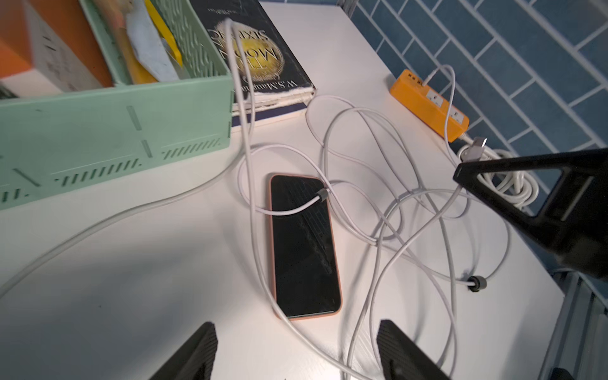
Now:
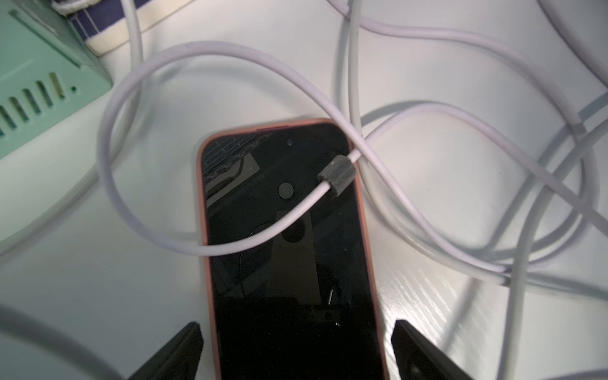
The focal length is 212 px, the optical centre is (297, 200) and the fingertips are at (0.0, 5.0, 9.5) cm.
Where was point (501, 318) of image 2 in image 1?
[375, 259]
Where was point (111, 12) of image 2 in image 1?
[236, 121]
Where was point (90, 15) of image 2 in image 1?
[232, 120]
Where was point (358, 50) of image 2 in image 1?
[327, 158]
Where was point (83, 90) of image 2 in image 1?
[222, 145]
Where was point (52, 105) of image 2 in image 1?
[208, 148]
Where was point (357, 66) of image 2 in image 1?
[327, 163]
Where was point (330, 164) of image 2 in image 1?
[319, 190]
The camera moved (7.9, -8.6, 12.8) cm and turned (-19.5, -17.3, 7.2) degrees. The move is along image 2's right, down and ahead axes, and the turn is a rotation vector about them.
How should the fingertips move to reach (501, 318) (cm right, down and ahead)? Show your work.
In image 1: (375, 259)
Lens distortion: small
Without the rotation = (375, 259) rotated by (19.5, 17.3, -7.2) degrees = (459, 173)
Parallax in y = 173 - 318 = -145 px
Pixels from centre = 173 - 200 = -27 px
Depth = (focal length · move down - pixels from centre · move ahead) / parallax = (212 · (-8.6) - (-27) · 12.8) / (-145) = (-1823.2 - (-345.6)) / (-145) = -1477.6 / (-145) = 10.2 cm
Right of the camera ≈ 9.9 cm
Down from the camera ≈ 5.3 cm
Offset = (right, down, depth) - fingertips = (9.9, 5.3, 10.2) - (0.0, 5.0, 9.5) = (9.9, 0.3, 0.7) cm
Is that point where the fingertips would close? no
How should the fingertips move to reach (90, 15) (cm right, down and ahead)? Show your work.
In image 1: (232, 120)
Lens distortion: small
Without the rotation = (232, 120) rotated by (19.5, 17.3, -7.2) degrees = (276, 36)
Parallax in x = 276 - 90 = 186 px
Pixels from centre = 276 - 297 = -21 px
Depth = (focal length · move right - pixels from centre · move ahead) / parallax = (212 · 7.9 - (-21) · 12.8) / 186 = (1674.8 - (-268.8)) / 186 = 1943.6 / 186 = 10.4 cm
Right of the camera ≈ -10.1 cm
Down from the camera ≈ -8.5 cm
Offset = (right, down, depth) - fingertips = (-10.1, -8.5, 10.4) - (0.0, 5.0, 9.5) = (-10.1, -13.5, 0.9) cm
Is that point where the fingertips would close? no
